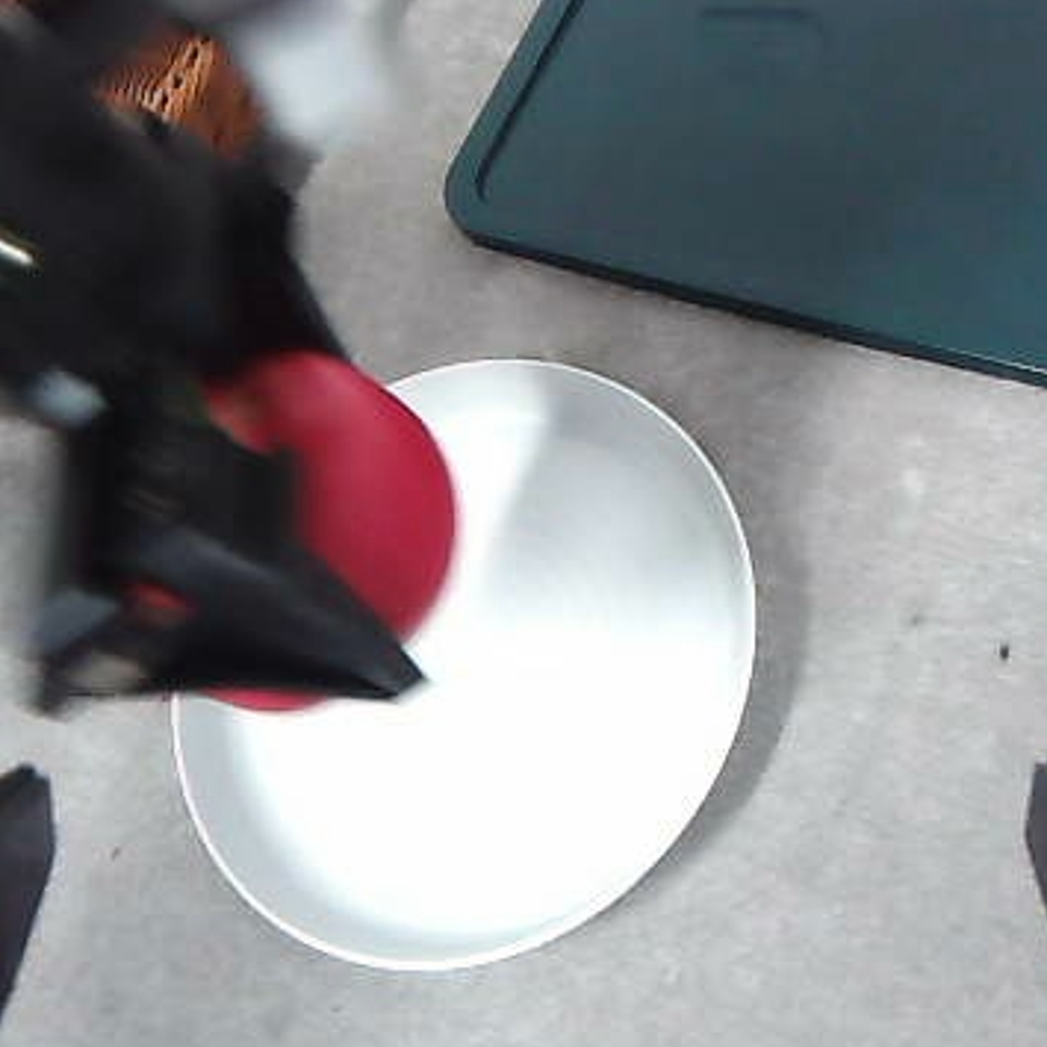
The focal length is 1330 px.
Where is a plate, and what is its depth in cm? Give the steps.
Location: (576, 756)
Edge pixels: (310, 944), (668, 417)
Apparent size = sqrt((668 - 310)^2 + (944 - 417)^2) = 637 px
True size ≈ 18.4 cm
Distance = focal length * true size / apparent size = 1330 * 18.4 / 637 = 38.4 cm
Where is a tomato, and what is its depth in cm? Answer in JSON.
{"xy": [361, 494], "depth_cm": 27.6}
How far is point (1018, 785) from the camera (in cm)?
34.1
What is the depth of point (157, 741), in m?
0.439
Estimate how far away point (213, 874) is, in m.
0.412
